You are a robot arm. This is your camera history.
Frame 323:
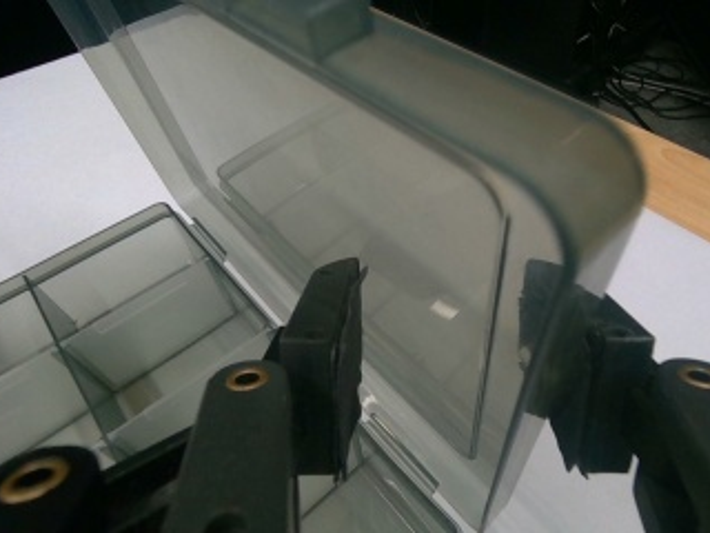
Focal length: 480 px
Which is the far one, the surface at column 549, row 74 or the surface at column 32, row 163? surface at column 549, row 74
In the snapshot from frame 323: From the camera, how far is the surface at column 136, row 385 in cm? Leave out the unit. 22.3
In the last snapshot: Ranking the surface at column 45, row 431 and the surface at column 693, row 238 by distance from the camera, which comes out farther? surface at column 693, row 238
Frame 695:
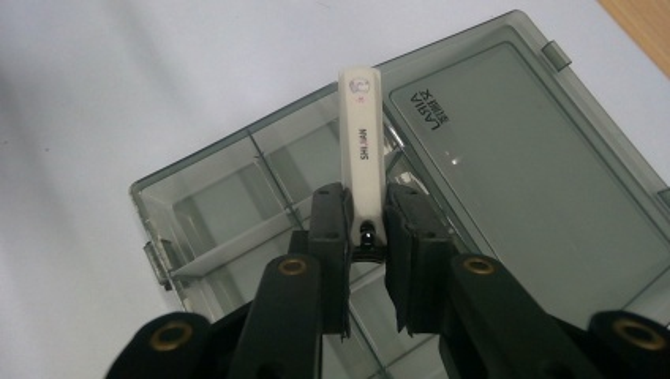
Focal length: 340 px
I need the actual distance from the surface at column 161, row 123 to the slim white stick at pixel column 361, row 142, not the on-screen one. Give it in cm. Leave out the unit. 17.0
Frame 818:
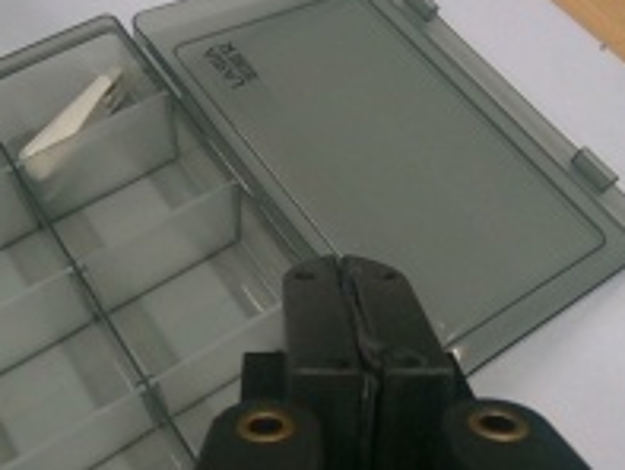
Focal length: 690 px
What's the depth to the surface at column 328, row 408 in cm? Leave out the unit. 7.8
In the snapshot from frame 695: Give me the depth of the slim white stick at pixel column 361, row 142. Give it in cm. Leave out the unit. 9.8
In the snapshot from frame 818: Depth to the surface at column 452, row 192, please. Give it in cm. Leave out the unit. 30.0
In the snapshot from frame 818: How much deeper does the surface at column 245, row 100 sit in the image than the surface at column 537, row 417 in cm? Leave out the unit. 24.2
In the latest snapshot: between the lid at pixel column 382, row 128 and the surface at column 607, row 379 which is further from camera lid at pixel column 382, row 128
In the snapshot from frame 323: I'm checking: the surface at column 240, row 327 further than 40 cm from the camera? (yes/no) no
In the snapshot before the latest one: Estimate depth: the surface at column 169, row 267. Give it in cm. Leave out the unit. 16.1
